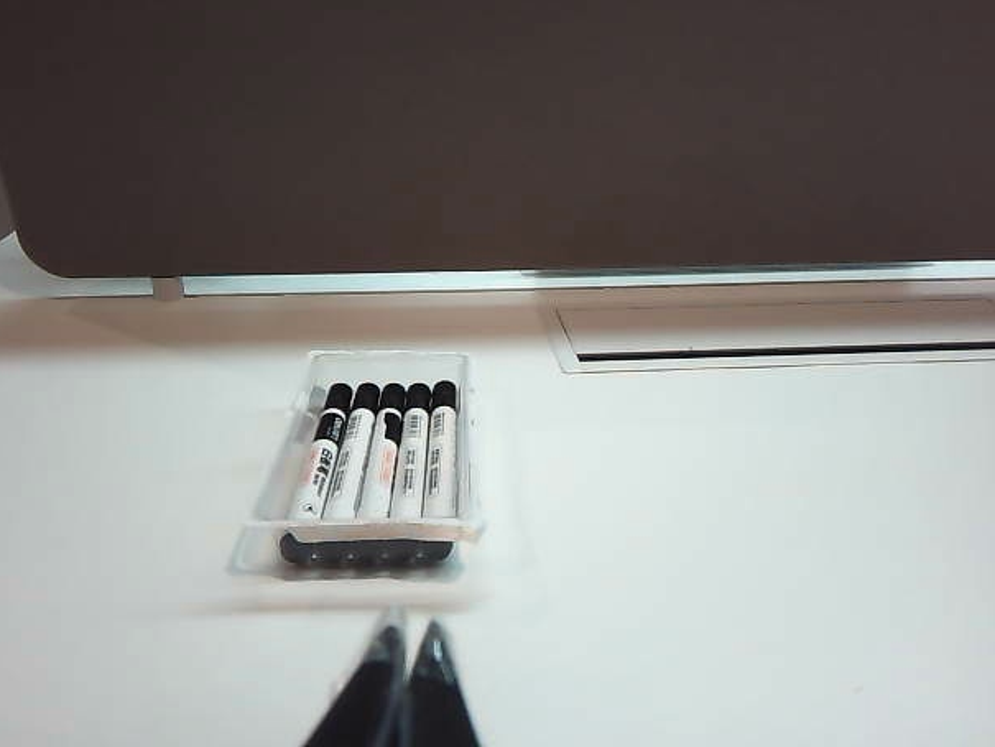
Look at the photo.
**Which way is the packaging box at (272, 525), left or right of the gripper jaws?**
left

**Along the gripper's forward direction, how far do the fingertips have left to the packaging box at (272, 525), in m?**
0.179 m

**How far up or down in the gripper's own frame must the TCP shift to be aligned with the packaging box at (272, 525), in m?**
down by 0.140 m

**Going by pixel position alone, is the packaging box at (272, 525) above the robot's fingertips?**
yes

